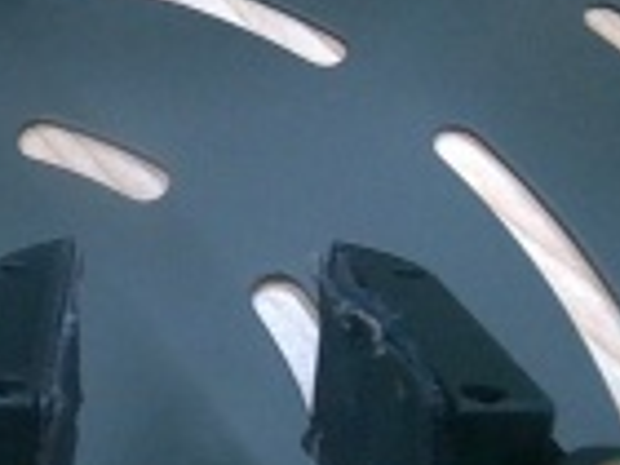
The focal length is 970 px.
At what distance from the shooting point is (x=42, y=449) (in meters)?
0.07

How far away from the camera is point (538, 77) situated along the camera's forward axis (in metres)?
0.17

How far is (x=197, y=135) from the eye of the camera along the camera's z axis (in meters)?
0.15

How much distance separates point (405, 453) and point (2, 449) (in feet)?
0.10

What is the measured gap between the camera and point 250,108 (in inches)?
6.20

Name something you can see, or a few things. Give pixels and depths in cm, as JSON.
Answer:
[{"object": "rack", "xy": [546, 19], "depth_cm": 17.7}]

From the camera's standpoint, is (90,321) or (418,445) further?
(90,321)

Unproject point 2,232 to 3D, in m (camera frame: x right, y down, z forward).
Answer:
(-0.046, 0.000, 0.138)

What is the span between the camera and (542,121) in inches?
6.46

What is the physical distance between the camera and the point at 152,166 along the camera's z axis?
0.489ft

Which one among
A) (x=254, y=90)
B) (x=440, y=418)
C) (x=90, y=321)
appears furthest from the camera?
(x=254, y=90)

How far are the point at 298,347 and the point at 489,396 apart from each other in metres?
0.06

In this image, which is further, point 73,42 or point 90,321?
point 73,42

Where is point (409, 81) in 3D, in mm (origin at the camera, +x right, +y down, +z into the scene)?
(15, -24, 165)

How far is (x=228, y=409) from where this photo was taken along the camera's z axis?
0.420 feet

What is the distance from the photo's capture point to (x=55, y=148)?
0.15 meters

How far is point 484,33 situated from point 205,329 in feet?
0.24
